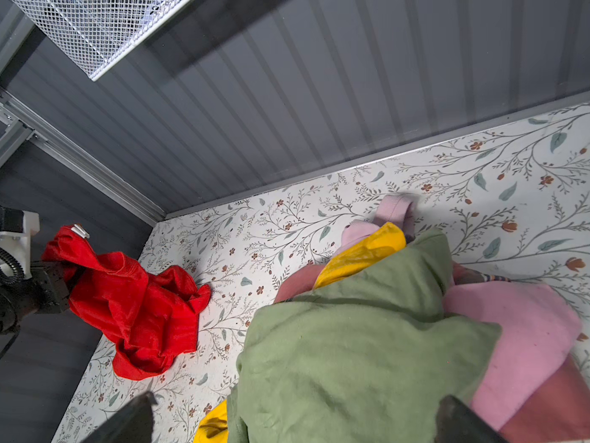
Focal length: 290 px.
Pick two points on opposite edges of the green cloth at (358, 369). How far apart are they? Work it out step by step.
True size ≈ 22.3 cm
Endpoints: (237, 369), (484, 369)
Apparent size = 484 - 237 = 247 px
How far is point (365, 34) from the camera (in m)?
0.41
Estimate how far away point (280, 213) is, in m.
0.61
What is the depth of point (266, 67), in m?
0.48
